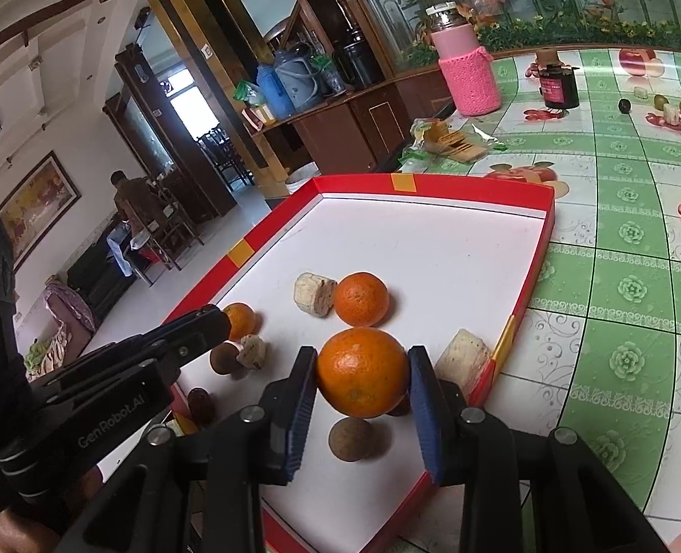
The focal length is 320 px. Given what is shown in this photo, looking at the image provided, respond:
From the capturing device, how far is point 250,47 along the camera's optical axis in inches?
64.58

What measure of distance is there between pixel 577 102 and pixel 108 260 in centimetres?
464.3

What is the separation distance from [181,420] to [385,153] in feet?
4.92

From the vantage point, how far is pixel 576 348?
0.403 ft

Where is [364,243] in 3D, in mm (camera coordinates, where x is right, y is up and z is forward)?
(19, 27, 260)

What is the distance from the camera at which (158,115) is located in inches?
108.47

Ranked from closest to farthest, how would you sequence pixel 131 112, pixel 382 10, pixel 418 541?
pixel 418 541 → pixel 382 10 → pixel 131 112

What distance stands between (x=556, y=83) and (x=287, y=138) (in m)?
1.93

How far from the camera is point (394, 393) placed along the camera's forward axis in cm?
10.6

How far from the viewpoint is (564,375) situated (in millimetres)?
117

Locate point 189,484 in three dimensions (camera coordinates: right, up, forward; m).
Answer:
(-0.042, -0.056, 0.065)

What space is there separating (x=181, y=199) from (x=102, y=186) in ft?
5.22

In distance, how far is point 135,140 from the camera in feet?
11.89

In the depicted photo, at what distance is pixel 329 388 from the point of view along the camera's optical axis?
10.8 centimetres

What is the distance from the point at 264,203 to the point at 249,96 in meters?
1.48

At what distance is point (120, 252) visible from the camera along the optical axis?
2.83 m

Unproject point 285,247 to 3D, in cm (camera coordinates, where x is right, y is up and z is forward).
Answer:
(-5.6, 2.9, 31.4)

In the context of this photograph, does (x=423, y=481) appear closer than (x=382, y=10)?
Yes

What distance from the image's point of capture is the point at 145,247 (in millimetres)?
2991

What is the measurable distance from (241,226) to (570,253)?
2.94 meters

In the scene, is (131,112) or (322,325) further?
(131,112)

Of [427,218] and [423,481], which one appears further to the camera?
[427,218]

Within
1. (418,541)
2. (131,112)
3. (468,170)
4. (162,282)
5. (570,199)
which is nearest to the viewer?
(418,541)
